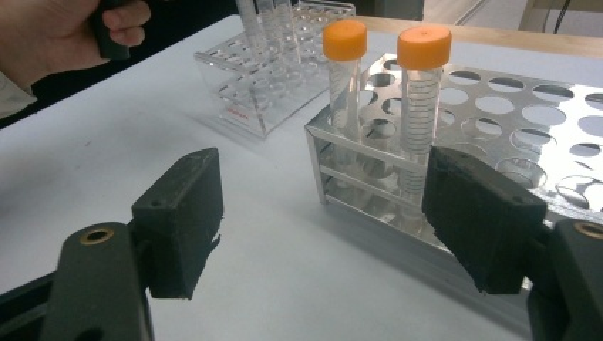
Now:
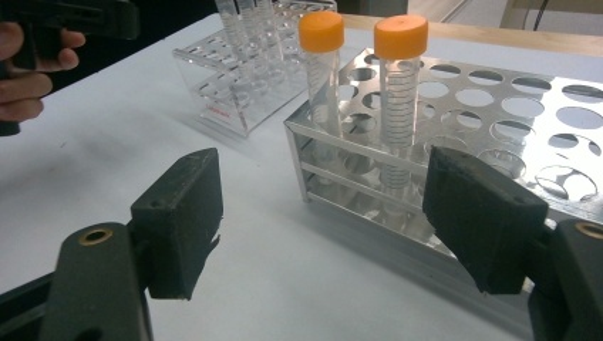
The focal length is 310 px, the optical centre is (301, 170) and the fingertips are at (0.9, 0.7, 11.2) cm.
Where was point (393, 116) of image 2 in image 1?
[414, 123]
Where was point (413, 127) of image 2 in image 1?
[433, 134]
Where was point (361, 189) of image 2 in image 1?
[378, 193]
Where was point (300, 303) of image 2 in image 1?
[317, 303]
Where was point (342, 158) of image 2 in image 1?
[360, 162]
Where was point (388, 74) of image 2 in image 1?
[410, 82]
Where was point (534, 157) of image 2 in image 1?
[555, 165]
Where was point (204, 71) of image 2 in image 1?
[223, 74]
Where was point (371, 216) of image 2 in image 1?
[388, 219]
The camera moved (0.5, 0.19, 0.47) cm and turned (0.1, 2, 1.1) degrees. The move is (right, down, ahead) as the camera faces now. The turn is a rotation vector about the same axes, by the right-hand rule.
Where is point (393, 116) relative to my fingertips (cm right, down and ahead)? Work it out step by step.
Match in image 1: (414, 123)
Lens distortion: small
Without the rotation = (414, 123) rotated by (-0.1, -2, -1.1) degrees = (401, 122)
Parallax in x = 401 - 393 = 8 px, too small to triangulate
Estimated depth ≈ 14.3 cm
Right of the camera = (x - centre x) * depth / focal length = (393 - 301) * 14.3 / 310 = 4.2 cm
Down from the camera = (y - centre y) * depth / focal length = (116 - 170) * 14.3 / 310 = -2.5 cm
From the fingertips = (right, down, depth) - fingertips = (4.2, -2.5, 14.3) - (0.9, 0.7, 11.2) = (3.3, -3.2, 3.1) cm
Between the fingers? no
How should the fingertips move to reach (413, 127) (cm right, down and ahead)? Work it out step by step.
Match in image 1: (433, 134)
Lens distortion: small
Without the rotation = (433, 134) rotated by (-0.1, -2, -1.1) degrees = (420, 133)
Parallax in x = 420 - 413 = 7 px, too small to triangulate
Estimated depth ≈ 14.9 cm
Right of the camera = (x - centre x) * depth / focal length = (413 - 301) * 14.9 / 310 = 5.4 cm
Down from the camera = (y - centre y) * depth / focal length = (127 - 170) * 14.9 / 310 = -2.1 cm
From the fingertips = (right, down, depth) - fingertips = (5.4, -2.1, 14.9) - (0.9, 0.7, 11.2) = (4.5, -2.8, 3.7) cm
Between the fingers? no
